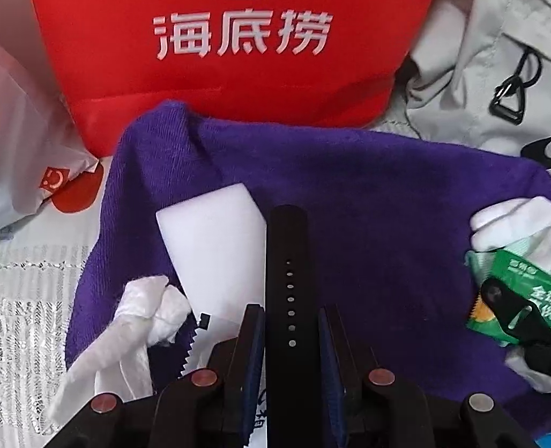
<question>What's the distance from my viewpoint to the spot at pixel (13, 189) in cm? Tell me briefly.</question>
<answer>Maybe 15.7 cm.</answer>
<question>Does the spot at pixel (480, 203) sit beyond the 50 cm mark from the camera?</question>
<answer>no</answer>
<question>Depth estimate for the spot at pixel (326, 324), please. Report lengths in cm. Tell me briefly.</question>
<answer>Around 10.8 cm.</answer>
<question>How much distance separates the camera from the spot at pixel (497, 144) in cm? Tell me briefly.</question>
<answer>The camera is 22.4 cm from the spot at pixel (497, 144).</answer>
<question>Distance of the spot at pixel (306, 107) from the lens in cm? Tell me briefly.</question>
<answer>It's roughly 21.0 cm from the lens.</answer>
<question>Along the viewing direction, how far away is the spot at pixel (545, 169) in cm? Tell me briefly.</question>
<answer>Around 22.3 cm.</answer>
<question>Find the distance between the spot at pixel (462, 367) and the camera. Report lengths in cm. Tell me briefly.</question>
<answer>16.4 cm.</answer>
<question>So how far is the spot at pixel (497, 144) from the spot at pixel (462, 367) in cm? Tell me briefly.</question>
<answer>~18.1 cm</answer>
